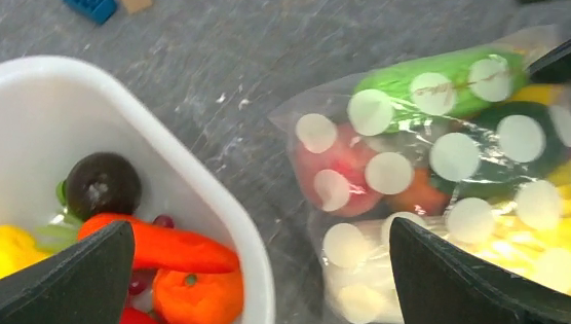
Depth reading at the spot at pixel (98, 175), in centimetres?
35.7 cm

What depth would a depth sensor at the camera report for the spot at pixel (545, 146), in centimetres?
27.9 cm

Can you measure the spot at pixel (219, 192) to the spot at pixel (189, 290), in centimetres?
10.3 cm

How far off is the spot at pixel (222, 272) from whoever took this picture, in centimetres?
28.8 cm

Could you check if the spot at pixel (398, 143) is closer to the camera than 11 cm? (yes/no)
no

